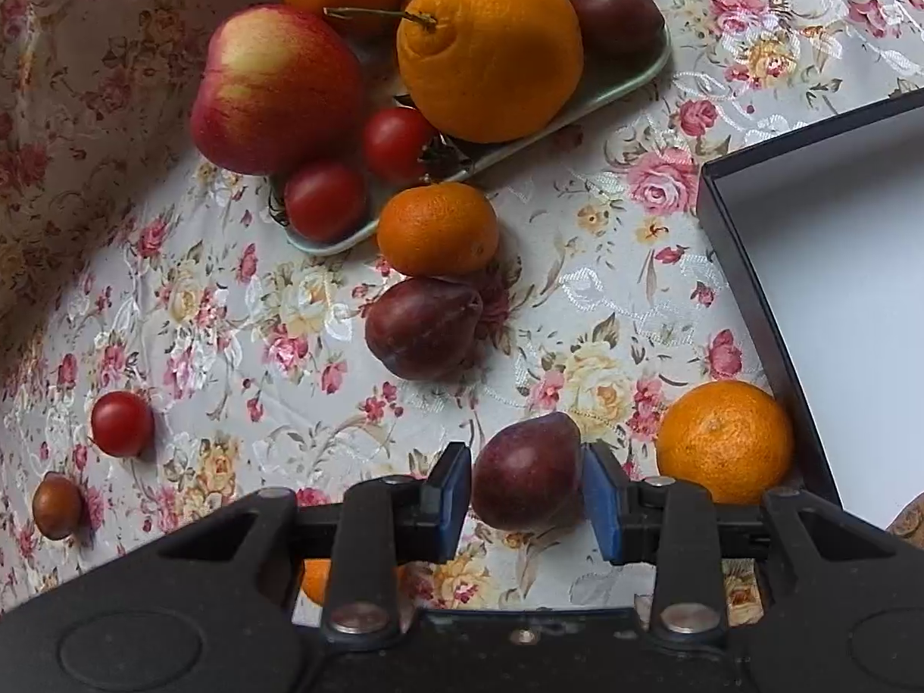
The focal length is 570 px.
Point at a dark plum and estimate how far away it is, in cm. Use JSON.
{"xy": [526, 470], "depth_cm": 15.9}
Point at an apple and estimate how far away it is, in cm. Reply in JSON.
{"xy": [274, 88], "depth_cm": 17.5}
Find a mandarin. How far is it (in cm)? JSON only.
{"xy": [725, 441], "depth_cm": 14.5}
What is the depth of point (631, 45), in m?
0.19
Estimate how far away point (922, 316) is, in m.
0.16
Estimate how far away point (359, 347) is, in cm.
21.2
